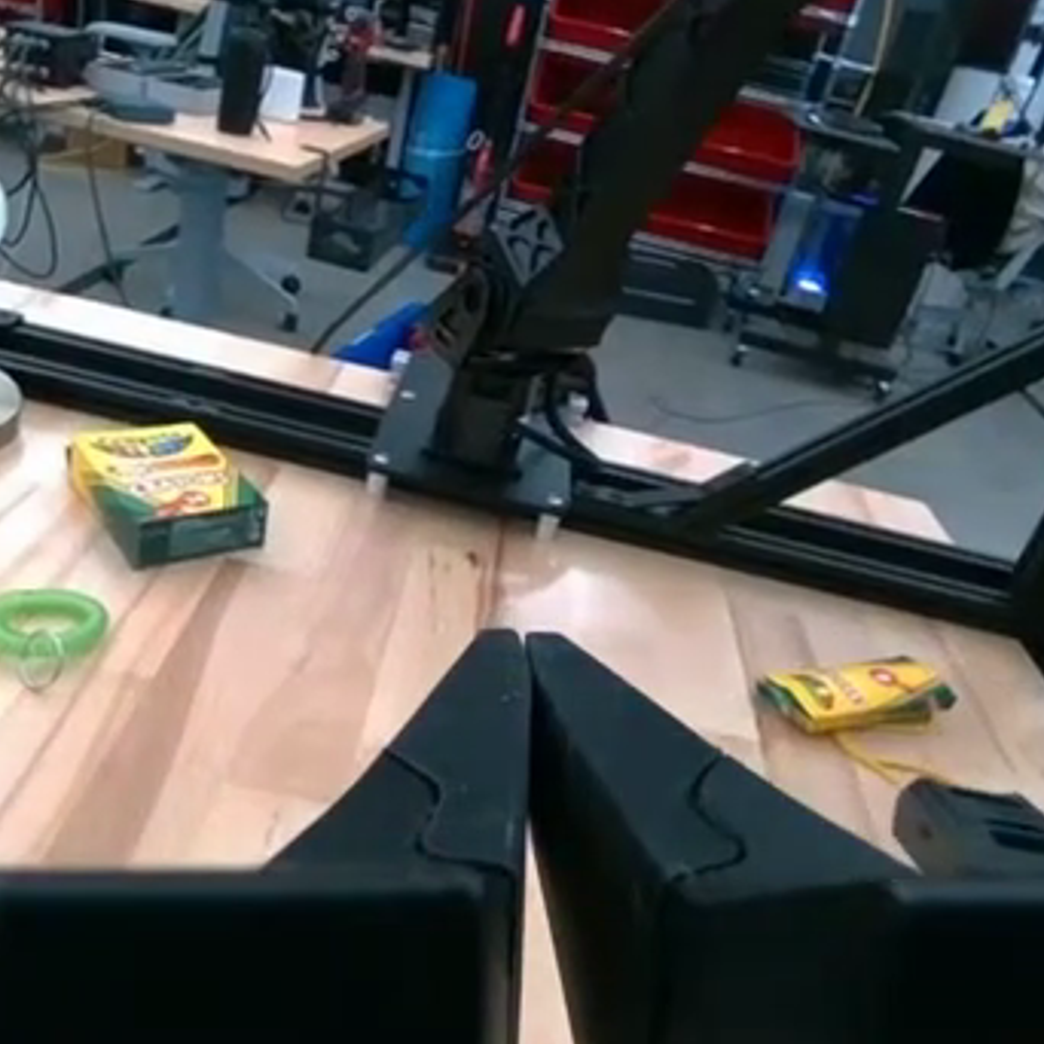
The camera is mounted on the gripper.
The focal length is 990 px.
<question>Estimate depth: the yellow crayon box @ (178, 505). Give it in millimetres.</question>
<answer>498 mm</answer>
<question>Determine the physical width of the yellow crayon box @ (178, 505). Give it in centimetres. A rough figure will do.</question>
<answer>8 cm</answer>
